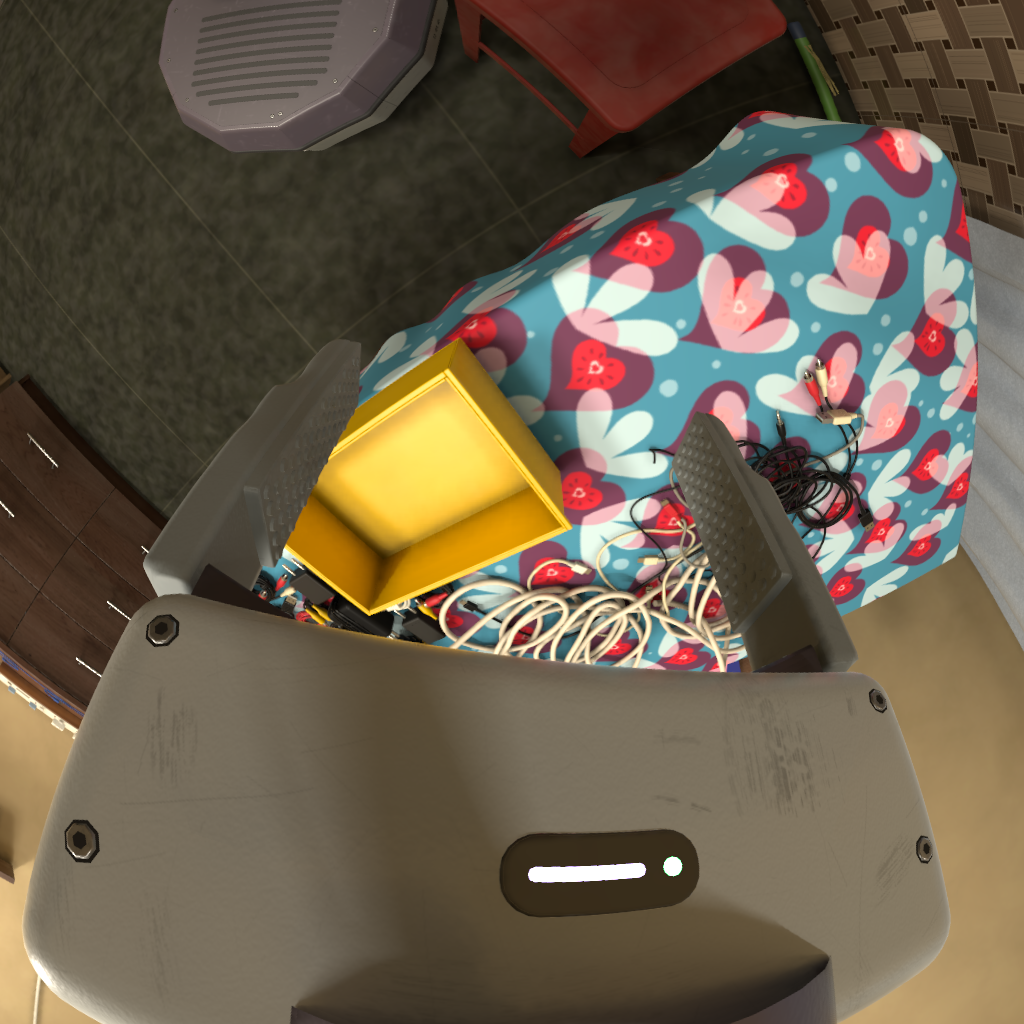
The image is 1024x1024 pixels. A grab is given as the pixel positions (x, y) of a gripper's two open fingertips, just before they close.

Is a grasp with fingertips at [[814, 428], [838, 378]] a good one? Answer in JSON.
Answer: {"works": true}

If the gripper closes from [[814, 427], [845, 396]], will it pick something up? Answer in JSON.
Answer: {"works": true}

